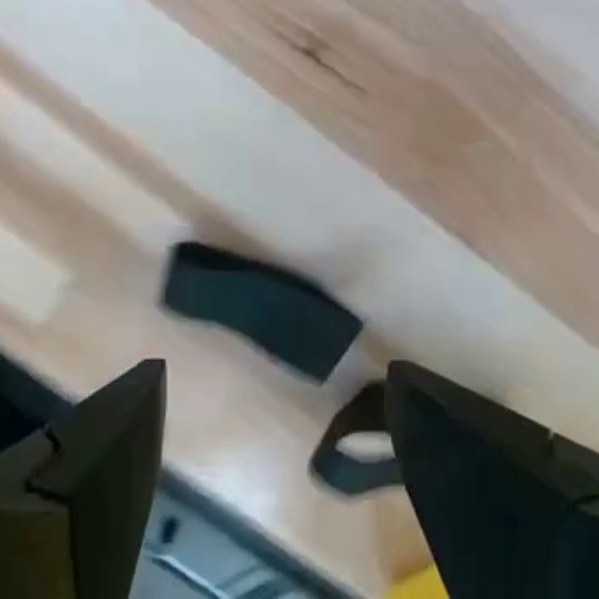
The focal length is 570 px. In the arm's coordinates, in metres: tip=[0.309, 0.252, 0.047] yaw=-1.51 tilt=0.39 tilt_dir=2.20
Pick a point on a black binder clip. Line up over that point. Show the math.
Black binder clip: at (259, 309)
Where the gripper would land: (329, 249)
Error right in the picture: about -0.016 m
Error up in the picture: about -0.017 m
Picture right, in the arm's axes = (cos(yaw), sin(yaw)) = (cos(-1.51), sin(-1.51)) = (0.061, -0.998)
Picture up, in the arm's axes = (-sin(yaw), cos(yaw)) = (0.998, 0.061)
Move = error right * picture right + error up * picture up = -0.016 * (0.061, -0.998) + (-0.017) * (0.998, 0.061) = (-0.018, 0.015) m
Goal = tip + move = (0.309, 0.252) + (-0.018, 0.015) = (0.291, 0.267) m
Distance to move = sqrt((-0.018)^2 + 0.015^2) = 0.023 m
Lined up already (within 0.02 m)? 0.023 >= 0.02, so no
